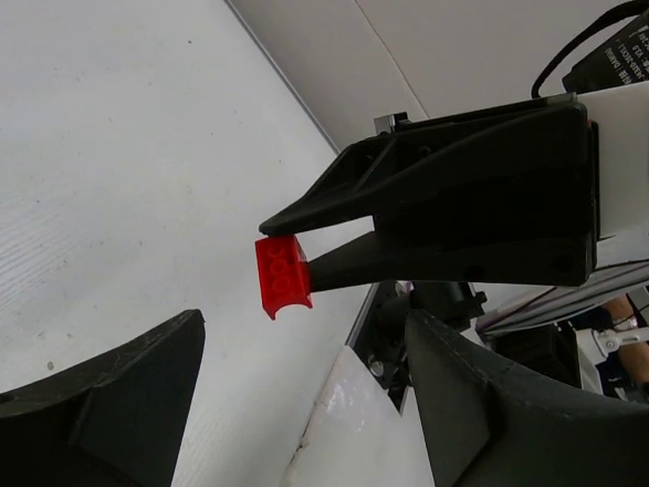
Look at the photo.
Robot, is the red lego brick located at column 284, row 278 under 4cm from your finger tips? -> Yes
